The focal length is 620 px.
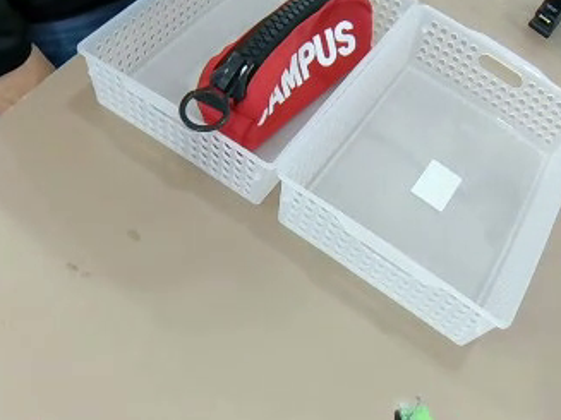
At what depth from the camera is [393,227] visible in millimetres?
551

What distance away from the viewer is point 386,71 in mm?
614

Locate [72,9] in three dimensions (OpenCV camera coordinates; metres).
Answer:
(-0.239, -0.240, 0.677)

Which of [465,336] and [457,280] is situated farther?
[457,280]

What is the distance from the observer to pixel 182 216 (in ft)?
1.722

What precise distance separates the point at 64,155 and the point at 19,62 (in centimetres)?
16.9

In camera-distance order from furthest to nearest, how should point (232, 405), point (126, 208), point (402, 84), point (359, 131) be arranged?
point (402, 84) → point (359, 131) → point (126, 208) → point (232, 405)

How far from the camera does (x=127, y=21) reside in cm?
54.9

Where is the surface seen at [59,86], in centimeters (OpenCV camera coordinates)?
(-21.6, -12.5, 57.9)

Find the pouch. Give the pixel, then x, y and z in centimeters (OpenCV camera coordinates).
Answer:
[294, 71], at (1.4, -12.6, 55.6)

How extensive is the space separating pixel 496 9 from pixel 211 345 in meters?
0.587

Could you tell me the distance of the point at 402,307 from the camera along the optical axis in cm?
51.5

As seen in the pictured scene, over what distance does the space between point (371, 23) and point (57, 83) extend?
32.2 cm

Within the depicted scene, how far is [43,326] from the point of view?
45.2 cm

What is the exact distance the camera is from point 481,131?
635 mm

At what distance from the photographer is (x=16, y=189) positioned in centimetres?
51.1

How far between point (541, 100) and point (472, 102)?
0.261 ft

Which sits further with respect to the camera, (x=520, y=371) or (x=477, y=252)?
(x=477, y=252)
